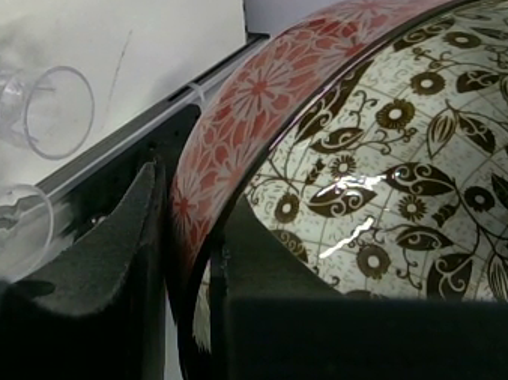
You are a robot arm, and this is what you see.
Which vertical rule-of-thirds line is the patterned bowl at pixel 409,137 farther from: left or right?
left
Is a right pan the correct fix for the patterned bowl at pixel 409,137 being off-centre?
yes
